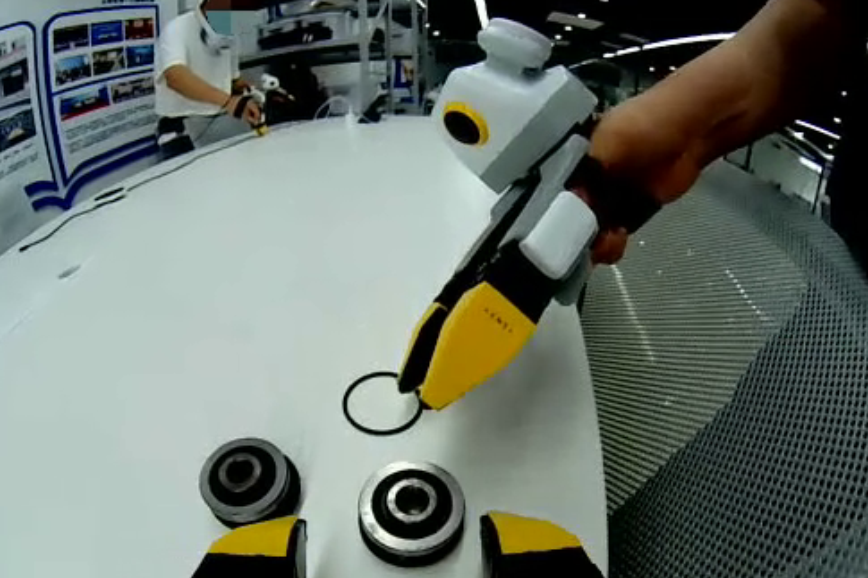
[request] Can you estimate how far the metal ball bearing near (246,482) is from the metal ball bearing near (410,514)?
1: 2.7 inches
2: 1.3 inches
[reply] 1
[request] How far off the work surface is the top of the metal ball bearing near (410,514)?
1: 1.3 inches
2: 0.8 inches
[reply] 2
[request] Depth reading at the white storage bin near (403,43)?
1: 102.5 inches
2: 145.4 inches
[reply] 1
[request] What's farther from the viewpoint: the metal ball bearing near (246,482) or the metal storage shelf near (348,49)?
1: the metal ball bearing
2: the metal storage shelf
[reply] 2
